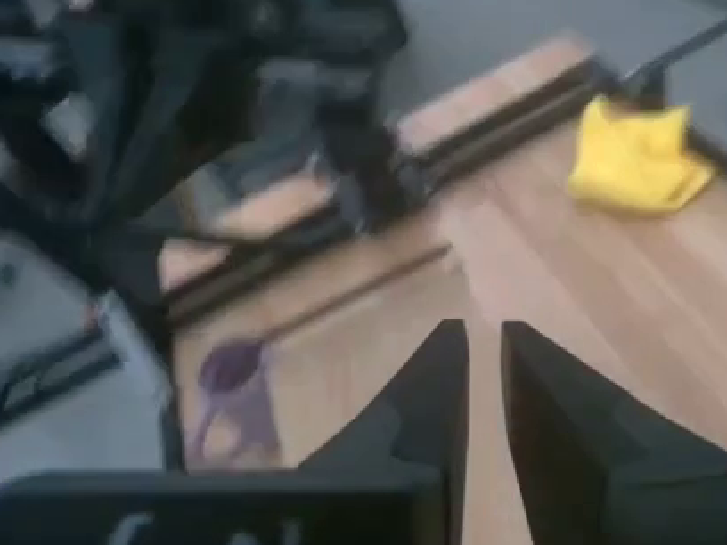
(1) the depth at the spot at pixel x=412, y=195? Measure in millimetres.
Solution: 809 mm
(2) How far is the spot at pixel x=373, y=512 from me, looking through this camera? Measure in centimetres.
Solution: 3.8 cm
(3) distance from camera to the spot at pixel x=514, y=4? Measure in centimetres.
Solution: 263.4 cm
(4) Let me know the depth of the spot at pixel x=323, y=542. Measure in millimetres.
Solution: 40 mm
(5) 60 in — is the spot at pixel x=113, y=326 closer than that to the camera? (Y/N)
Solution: Y
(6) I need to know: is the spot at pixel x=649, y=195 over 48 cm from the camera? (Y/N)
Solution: Y
